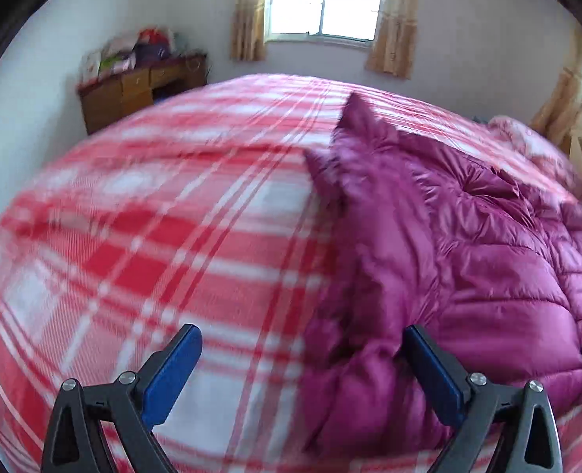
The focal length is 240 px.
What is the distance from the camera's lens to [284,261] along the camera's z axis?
0.151 meters

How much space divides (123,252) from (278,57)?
2.173 m

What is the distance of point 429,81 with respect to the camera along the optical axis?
4.774 feet

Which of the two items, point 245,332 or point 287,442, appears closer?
point 287,442

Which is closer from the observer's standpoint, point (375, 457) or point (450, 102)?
point (375, 457)

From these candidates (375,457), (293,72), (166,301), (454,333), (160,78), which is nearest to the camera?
(375,457)

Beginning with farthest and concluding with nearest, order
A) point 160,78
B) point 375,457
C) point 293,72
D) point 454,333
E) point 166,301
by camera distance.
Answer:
1. point 293,72
2. point 160,78
3. point 166,301
4. point 454,333
5. point 375,457

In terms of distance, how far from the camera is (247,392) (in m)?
0.092

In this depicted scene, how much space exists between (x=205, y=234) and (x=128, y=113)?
5.519ft

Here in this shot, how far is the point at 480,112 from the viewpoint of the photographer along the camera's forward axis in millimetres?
1423

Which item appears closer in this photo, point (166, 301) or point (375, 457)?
point (375, 457)

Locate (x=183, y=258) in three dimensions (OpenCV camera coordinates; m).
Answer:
(-0.071, 0.014, 0.148)

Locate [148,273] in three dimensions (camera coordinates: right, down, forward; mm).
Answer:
(-93, 22, 137)

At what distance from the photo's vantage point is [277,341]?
111 millimetres

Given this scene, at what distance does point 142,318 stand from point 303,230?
0.397 ft

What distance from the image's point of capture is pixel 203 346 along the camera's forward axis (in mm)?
107

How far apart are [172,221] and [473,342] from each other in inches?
8.57

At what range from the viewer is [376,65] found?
58.04 inches

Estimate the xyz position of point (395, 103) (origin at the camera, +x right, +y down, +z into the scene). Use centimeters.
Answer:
(36.6, -48.5, 71.9)

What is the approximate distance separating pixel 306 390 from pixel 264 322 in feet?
0.137

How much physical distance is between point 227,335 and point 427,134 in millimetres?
548

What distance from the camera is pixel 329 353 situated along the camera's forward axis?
0.098m

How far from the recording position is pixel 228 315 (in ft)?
0.395
